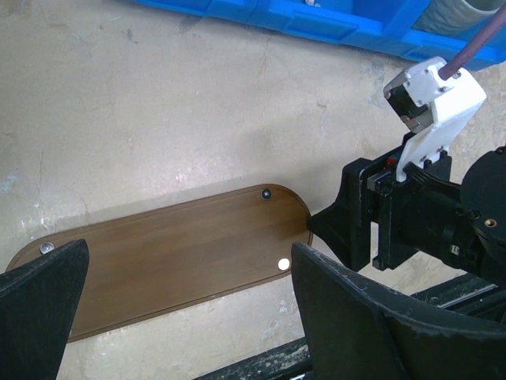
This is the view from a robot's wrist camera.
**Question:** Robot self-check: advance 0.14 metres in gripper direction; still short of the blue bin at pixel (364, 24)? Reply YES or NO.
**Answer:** YES

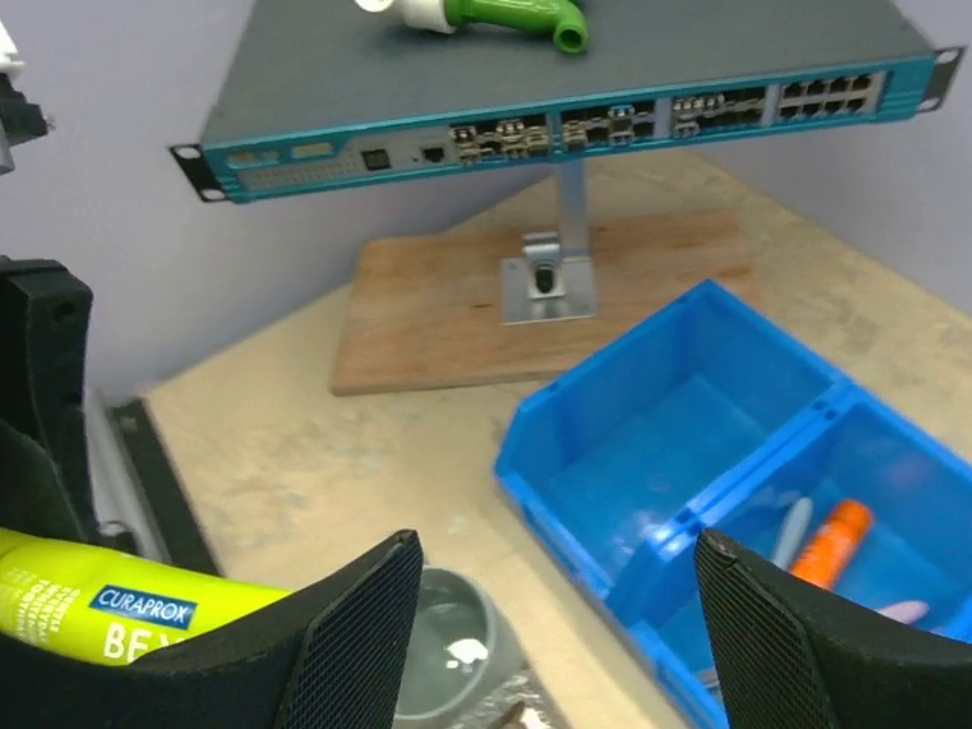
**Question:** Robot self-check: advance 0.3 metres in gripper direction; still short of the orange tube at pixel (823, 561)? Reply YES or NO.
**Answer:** NO

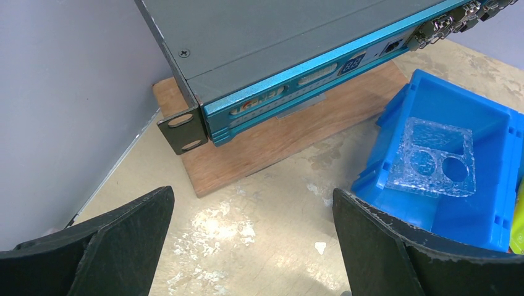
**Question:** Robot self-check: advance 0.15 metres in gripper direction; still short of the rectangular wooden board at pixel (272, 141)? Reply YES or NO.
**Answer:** YES

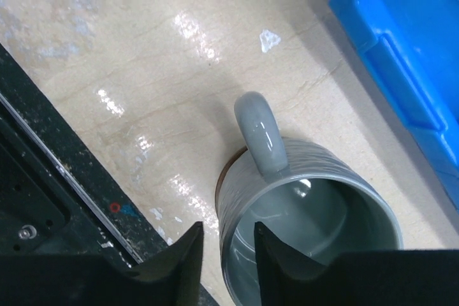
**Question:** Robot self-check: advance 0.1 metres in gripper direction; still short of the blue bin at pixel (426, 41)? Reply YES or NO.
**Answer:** YES

